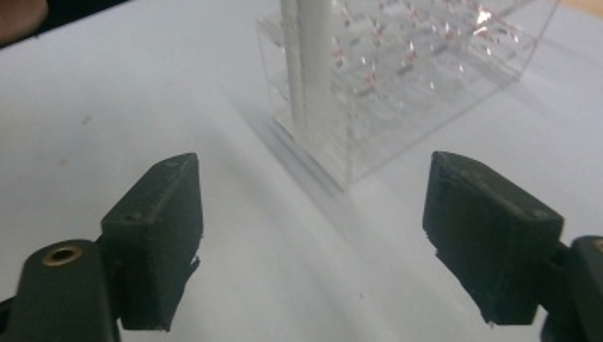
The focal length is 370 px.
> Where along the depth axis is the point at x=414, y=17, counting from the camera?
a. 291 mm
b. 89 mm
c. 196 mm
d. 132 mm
c
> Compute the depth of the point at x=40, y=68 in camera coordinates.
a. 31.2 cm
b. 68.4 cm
a
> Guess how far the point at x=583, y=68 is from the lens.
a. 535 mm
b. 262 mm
b
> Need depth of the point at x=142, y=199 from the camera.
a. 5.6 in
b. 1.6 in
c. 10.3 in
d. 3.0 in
d
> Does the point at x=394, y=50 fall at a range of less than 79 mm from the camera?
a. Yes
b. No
b
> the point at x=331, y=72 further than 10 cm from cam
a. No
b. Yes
b
